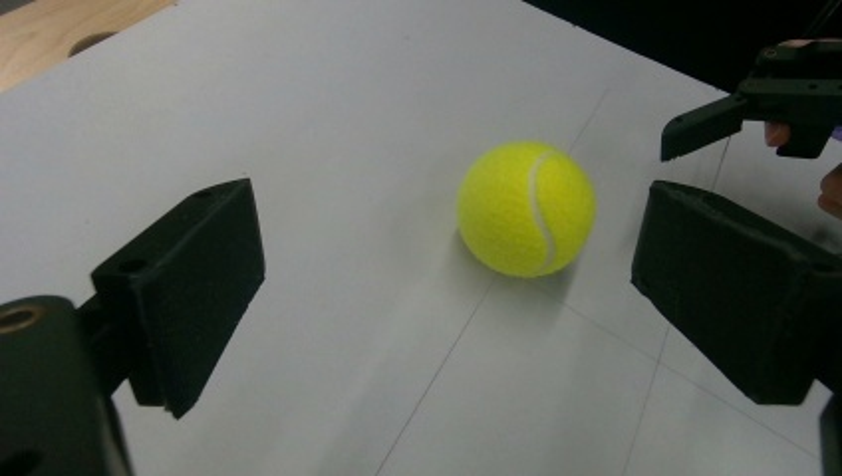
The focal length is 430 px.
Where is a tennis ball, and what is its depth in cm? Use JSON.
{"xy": [527, 199], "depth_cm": 18.4}
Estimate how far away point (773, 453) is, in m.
0.20
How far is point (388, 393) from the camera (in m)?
0.19
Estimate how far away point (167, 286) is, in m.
0.07
